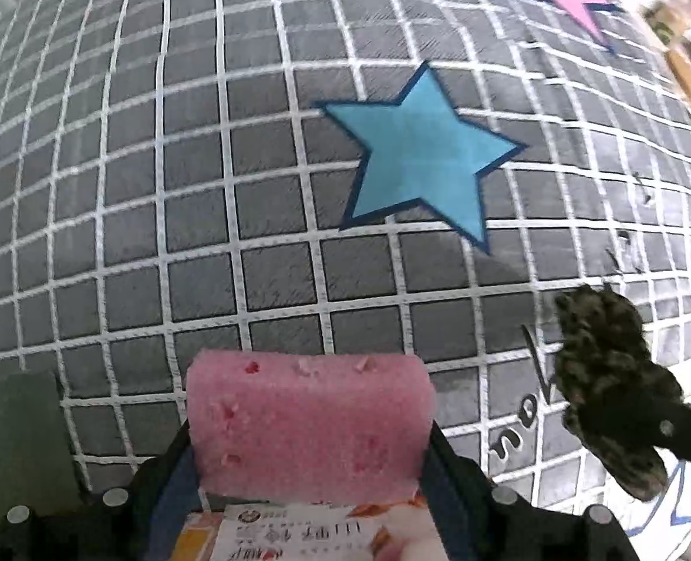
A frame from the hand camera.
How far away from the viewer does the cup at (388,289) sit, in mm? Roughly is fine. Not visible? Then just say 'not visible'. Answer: not visible
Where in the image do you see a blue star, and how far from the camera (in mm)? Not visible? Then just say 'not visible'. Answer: (421,151), 204 mm
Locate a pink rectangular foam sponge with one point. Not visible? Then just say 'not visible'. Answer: (310,426)
